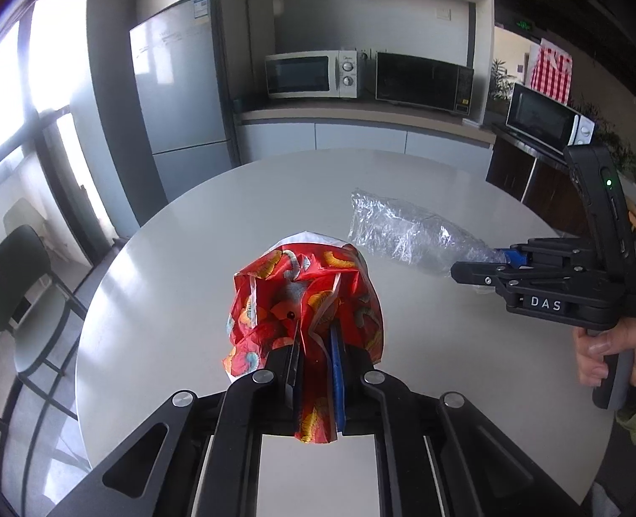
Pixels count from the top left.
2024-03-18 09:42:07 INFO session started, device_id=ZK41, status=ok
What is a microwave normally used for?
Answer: It is normally used for heating food.
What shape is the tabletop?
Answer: The tabletop is round.
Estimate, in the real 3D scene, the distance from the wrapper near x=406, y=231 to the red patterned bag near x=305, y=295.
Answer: roughly 0.139 m
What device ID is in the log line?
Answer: The device ID is ZK41.
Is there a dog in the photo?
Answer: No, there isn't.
